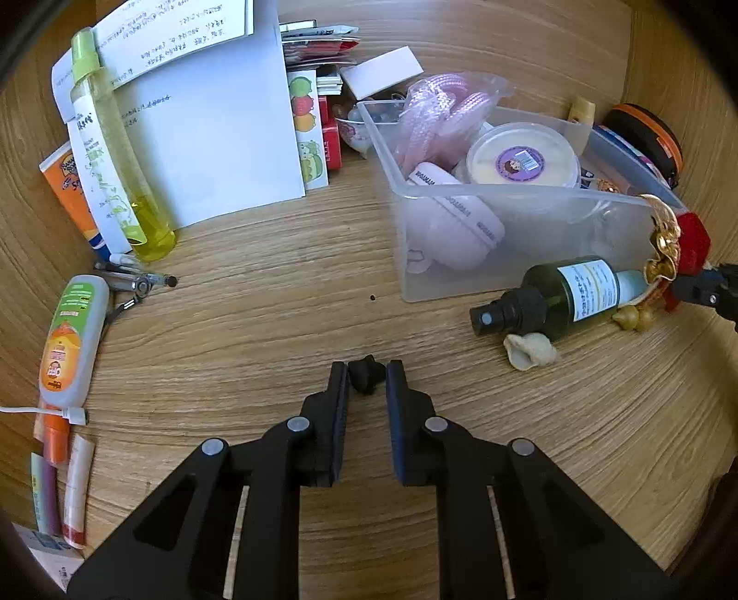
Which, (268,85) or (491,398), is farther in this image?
(268,85)

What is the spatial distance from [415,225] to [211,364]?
124 millimetres

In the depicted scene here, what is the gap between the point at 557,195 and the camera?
0.10m

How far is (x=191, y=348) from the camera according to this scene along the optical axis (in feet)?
0.46

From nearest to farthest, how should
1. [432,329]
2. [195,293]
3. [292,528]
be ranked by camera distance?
[292,528]
[432,329]
[195,293]

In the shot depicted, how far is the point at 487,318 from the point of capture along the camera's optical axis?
116 mm

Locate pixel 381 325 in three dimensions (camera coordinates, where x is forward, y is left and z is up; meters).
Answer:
(0.147, -0.006, -0.014)

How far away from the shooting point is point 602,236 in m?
0.12

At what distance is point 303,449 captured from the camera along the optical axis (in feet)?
0.23

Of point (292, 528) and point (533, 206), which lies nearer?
point (292, 528)

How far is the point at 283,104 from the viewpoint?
165mm

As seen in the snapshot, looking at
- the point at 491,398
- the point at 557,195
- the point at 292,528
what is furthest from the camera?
the point at 491,398

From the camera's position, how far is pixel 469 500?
4.9 cm

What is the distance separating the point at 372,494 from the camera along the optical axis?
0.313 feet

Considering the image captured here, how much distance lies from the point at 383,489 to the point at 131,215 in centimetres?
24.0

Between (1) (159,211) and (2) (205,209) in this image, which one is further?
(2) (205,209)

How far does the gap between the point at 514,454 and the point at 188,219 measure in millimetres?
278

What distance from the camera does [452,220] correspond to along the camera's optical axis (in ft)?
0.36

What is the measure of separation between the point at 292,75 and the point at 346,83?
0.06m

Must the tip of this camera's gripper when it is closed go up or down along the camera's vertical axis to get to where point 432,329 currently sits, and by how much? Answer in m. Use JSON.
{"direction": "up", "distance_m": 0.019}

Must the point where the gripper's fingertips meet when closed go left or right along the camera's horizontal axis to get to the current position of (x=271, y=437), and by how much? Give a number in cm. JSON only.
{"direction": "left", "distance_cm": 2.7}

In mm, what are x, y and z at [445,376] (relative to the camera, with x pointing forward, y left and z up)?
(127, -36, -37)

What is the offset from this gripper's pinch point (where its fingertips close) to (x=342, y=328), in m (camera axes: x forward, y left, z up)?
(0.016, 0.013, 0.019)

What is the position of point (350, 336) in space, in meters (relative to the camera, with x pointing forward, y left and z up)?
(0.143, 0.009, -0.019)

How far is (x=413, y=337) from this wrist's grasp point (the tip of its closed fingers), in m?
0.03

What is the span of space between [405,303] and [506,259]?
0.06m

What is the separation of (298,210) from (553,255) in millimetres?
186
